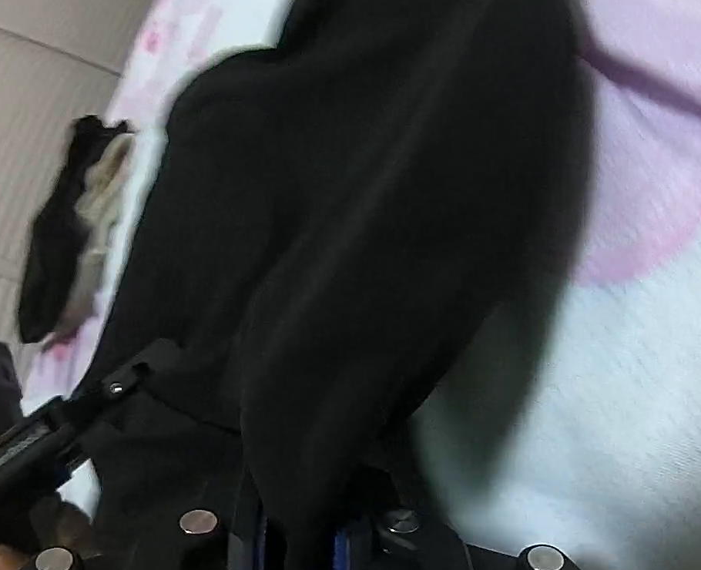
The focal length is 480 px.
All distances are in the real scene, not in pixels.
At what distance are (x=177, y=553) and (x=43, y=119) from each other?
1.718 metres

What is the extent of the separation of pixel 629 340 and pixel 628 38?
8.3cm

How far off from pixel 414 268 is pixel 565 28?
0.084 m

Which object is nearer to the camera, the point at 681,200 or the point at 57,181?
the point at 681,200

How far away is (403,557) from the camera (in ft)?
0.238

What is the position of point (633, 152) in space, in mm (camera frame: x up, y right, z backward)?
(32, 69, -97)

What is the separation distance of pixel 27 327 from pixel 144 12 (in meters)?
1.760

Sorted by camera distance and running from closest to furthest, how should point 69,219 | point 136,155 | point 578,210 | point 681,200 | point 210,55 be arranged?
point 681,200 < point 578,210 < point 210,55 < point 69,219 < point 136,155

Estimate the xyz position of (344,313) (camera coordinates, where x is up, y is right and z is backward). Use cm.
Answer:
(-0.6, -0.1, -9.8)

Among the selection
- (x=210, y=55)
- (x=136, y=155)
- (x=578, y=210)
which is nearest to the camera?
(x=578, y=210)

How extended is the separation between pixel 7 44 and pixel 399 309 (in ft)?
6.314

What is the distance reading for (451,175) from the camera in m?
0.101

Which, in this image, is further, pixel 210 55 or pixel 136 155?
pixel 136 155

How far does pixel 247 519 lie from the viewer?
0.079 meters

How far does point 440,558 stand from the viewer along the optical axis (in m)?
0.068

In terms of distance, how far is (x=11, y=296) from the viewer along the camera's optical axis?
109.5 centimetres

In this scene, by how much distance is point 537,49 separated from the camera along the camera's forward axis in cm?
10.5

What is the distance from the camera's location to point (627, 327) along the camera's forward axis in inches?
3.26

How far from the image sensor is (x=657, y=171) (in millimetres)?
90

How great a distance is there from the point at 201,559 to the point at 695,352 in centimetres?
9.4

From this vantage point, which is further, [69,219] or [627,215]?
[69,219]

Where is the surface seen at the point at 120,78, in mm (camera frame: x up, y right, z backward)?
(818, -868, -1566)

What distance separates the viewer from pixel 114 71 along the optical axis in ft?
5.072
